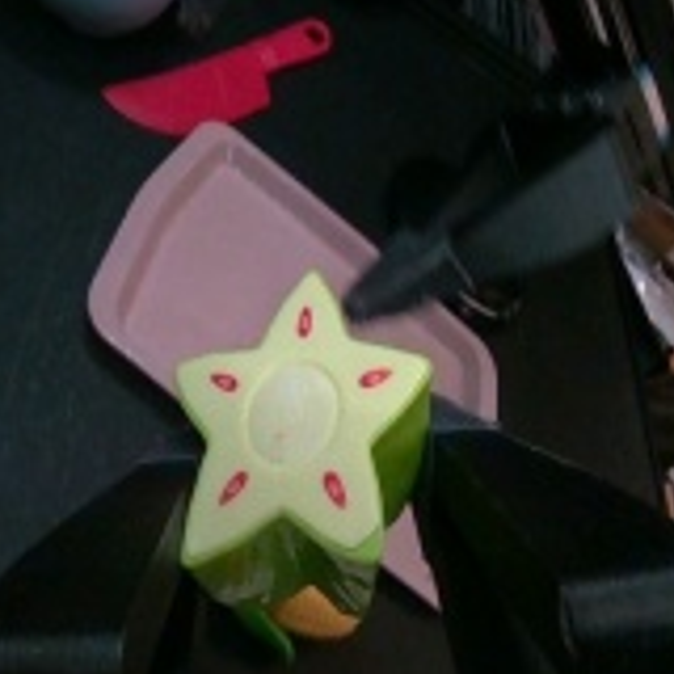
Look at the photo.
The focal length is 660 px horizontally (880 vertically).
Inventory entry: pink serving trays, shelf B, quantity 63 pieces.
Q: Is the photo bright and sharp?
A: No, it is rather dim and somewhat blurry.
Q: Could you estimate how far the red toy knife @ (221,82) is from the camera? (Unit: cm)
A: 42.4
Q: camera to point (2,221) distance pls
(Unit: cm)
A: 31.4
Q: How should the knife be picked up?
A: Grip it by the handle.
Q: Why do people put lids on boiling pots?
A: A lid traps heat, so the water boils faster.
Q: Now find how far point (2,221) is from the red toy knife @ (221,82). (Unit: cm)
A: 16.4
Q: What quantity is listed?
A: The listed quantity is 63 pieces.
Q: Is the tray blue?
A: No, the tray is pink.
